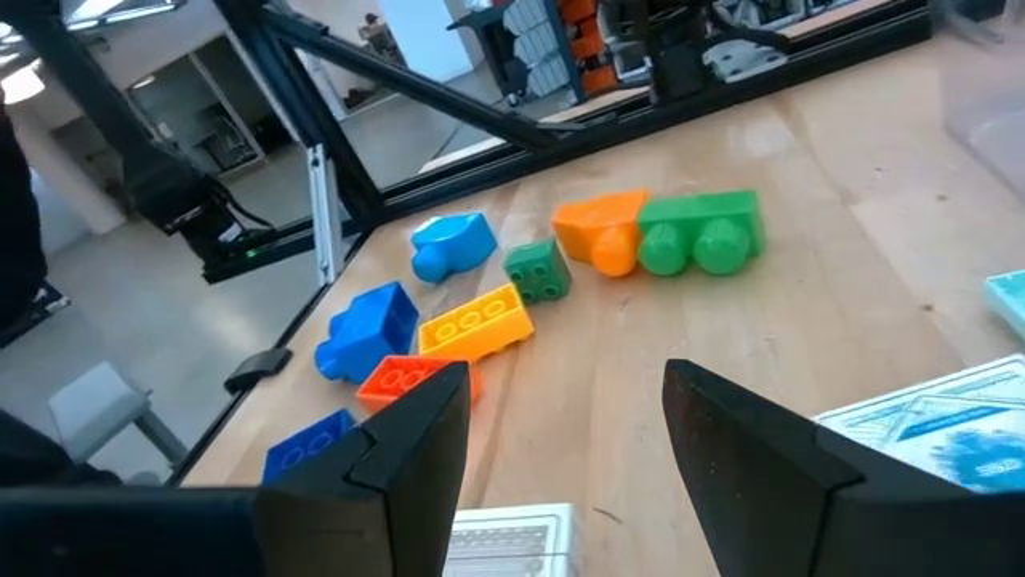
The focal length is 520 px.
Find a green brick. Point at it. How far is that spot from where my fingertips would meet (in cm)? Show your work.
Where the fingertips would meet: at (566, 379), depth ≈ 10.9 cm
Green brick: at (535, 265), depth ≈ 31.2 cm
Forward = object depth − fingertip depth = 31.2 − 10.9 = 20.3 cm
Right of the fingertips ≈ 0.1 cm
Down from the fingertips ≈ -3.4 cm
Distance = √(forward² + right² + down²) = √(20.3² + 0.1² + (-3.4)²) = 20.6 cm
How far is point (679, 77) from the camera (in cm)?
45.8
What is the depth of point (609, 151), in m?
0.494
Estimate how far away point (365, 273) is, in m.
0.492
